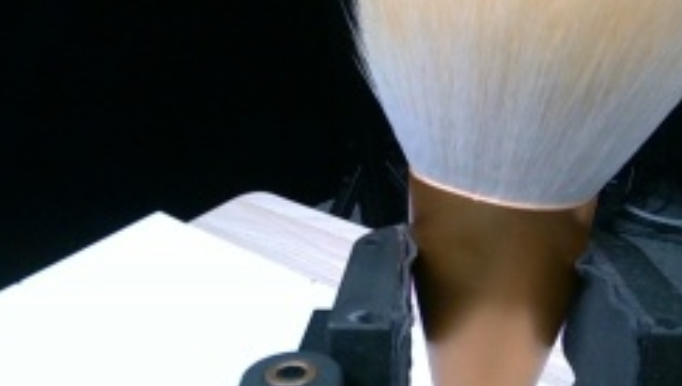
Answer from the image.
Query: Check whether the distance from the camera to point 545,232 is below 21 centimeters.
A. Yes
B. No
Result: A
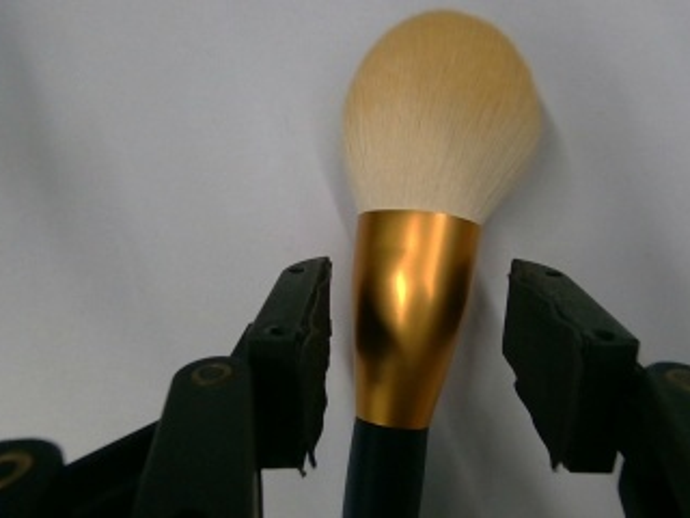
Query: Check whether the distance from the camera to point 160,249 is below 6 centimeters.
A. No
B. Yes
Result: A
